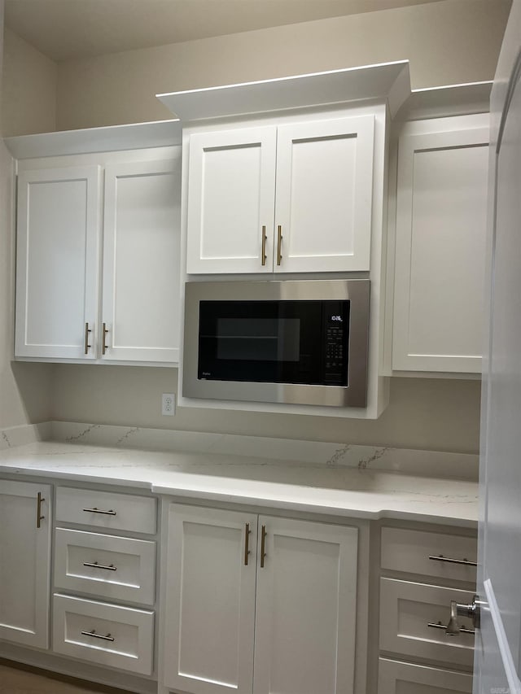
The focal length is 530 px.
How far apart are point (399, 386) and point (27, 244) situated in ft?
6.16

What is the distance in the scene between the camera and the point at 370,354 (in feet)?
6.31

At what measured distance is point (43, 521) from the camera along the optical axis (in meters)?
2.23

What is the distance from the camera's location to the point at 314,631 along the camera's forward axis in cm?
180

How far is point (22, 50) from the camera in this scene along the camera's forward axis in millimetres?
2668

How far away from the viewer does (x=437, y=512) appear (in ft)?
5.69

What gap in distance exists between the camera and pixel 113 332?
2.43 metres

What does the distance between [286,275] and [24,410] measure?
1.59m

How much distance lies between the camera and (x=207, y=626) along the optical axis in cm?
193

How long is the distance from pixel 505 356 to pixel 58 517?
2.03 m

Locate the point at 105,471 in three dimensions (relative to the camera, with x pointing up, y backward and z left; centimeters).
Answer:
(-51, -218, 63)

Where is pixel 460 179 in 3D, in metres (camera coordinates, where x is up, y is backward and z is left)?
(0.61, -1.94, -0.73)

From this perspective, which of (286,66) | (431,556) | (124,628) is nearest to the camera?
(431,556)

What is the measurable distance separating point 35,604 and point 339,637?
1297 millimetres

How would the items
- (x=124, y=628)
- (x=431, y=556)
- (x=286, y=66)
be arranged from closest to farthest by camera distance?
(x=431, y=556) → (x=124, y=628) → (x=286, y=66)

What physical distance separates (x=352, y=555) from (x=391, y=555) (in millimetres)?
126

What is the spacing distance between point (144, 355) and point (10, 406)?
2.62ft

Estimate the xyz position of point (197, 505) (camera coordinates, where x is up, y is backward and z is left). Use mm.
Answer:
(-580, -1953, 231)

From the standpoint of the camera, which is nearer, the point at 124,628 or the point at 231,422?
the point at 124,628

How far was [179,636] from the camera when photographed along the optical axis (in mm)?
1968

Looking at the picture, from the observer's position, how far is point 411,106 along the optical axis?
6.53 ft

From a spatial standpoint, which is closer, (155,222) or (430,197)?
(430,197)
